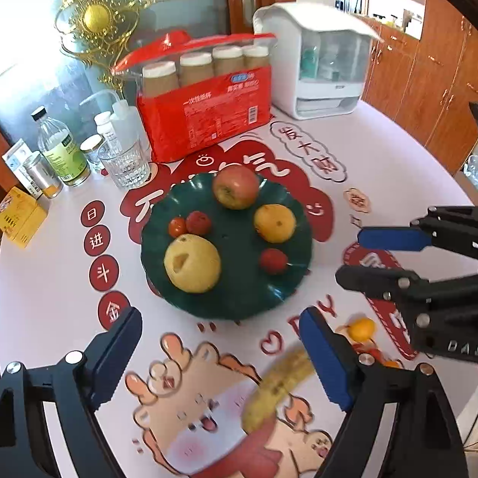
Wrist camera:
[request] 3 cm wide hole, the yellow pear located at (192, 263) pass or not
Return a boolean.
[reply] false
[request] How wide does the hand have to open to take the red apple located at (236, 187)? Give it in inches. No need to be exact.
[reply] About 3 in across.
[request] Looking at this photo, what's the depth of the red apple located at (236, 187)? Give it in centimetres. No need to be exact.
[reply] The camera is 32 cm from the red apple located at (236, 187).
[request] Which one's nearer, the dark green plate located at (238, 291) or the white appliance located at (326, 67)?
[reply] The dark green plate is closest.
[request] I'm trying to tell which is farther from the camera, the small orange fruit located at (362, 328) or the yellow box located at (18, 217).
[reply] Farther: the yellow box
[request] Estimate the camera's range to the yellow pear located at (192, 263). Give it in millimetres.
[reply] Roughly 262 mm.
